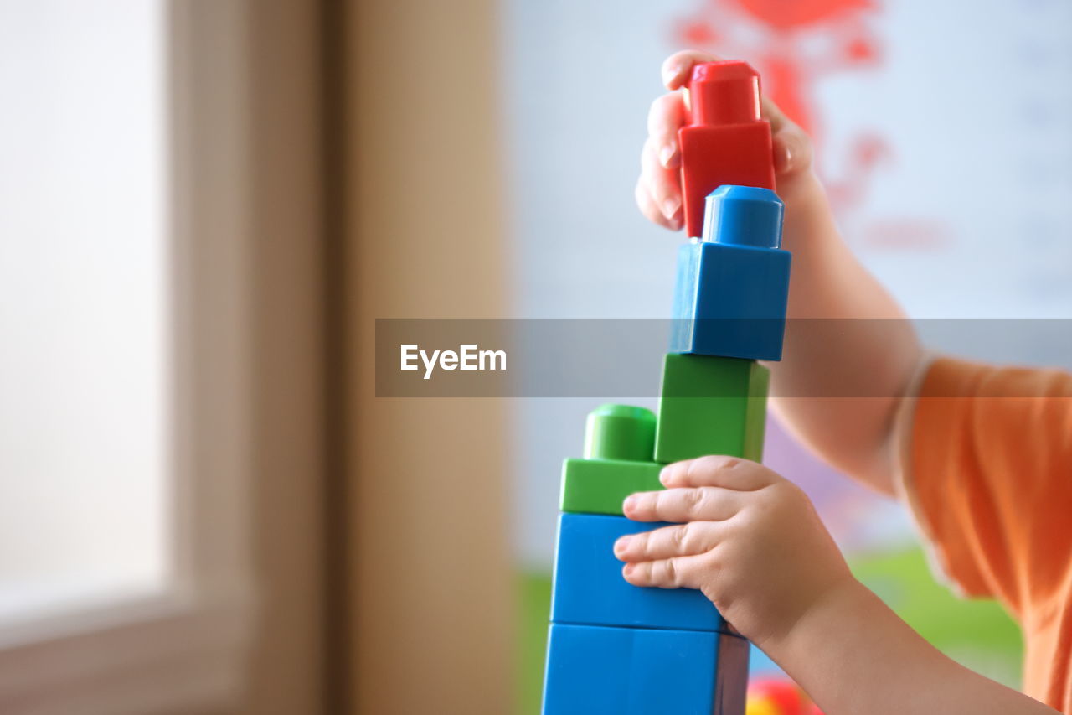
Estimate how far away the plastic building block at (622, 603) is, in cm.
88.8
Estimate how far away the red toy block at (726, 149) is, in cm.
90.1
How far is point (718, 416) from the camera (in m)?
0.89
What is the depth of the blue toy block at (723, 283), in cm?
87.5
